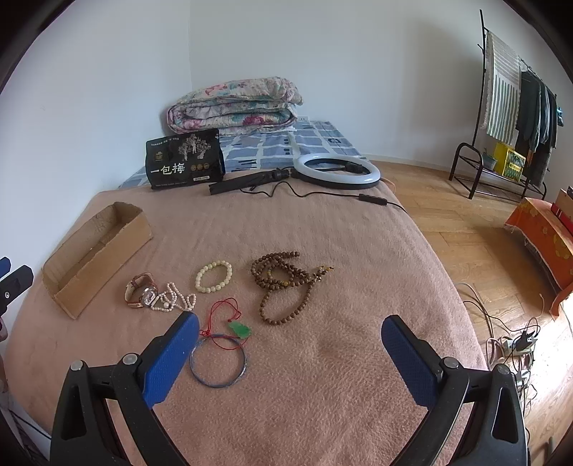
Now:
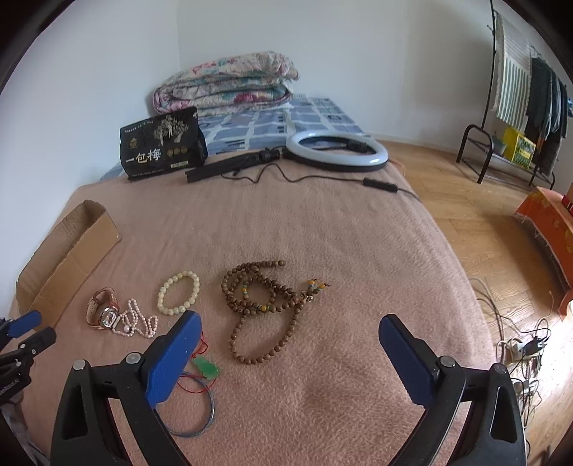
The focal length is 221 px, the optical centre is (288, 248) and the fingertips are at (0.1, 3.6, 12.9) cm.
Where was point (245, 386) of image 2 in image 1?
[272, 342]
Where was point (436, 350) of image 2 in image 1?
[418, 318]
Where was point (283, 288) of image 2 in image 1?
[299, 271]
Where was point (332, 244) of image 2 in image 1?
[334, 243]
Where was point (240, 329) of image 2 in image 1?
[267, 299]
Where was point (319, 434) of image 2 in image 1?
[331, 376]
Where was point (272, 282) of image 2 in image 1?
[291, 266]
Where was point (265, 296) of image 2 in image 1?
[285, 276]
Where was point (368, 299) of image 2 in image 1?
[362, 281]
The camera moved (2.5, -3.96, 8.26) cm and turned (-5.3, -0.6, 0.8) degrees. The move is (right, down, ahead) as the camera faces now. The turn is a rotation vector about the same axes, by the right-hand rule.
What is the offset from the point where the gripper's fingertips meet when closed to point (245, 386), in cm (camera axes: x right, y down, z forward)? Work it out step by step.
In image 1: (272, 342)
Lens distortion: too large to triangulate
Depth ≈ 17.3 cm
Right of the camera ≈ -3.9 cm
Down from the camera ≈ 12.8 cm
Offset = (right, down, depth) - fingertips = (-3.9, 12.8, 17.3) - (0.1, 3.6, 12.9) = (-4.0, 9.2, 4.4) cm
Would the fingertips close on that exact spot? no
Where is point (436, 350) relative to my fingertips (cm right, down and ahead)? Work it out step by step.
In image 1: (418, 318)
Lens distortion: too large to triangulate
Depth ≈ 18.0 cm
Right of the camera ≈ 16.0 cm
Down from the camera ≈ 10.9 cm
Offset = (right, down, depth) - fingertips = (16.0, 10.9, 18.0) - (0.1, 3.6, 12.9) = (15.9, 7.3, 5.1) cm
Would the fingertips close on that exact spot? no
